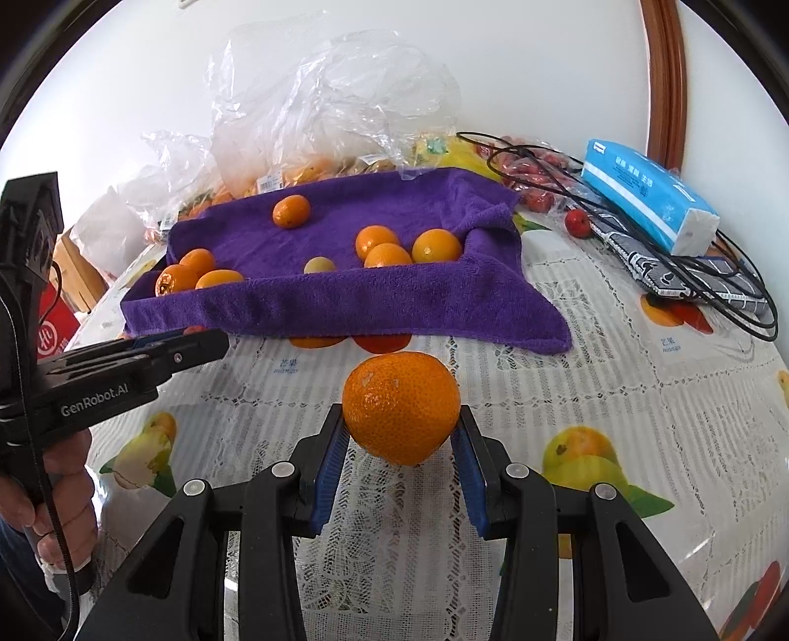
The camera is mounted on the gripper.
Q1. Which side of the image would the purple towel near (481, 297) move toward on its way to the blue tissue pack, the left or the right?
A1. Right

Q2. With the orange near (401, 401) as the fixed target, is the blue tissue pack moved down or up in the image?
A2. Down

Q3. quick one: does the blue tissue pack move right or left to get to the orange near (401, 401)?
A3. Left

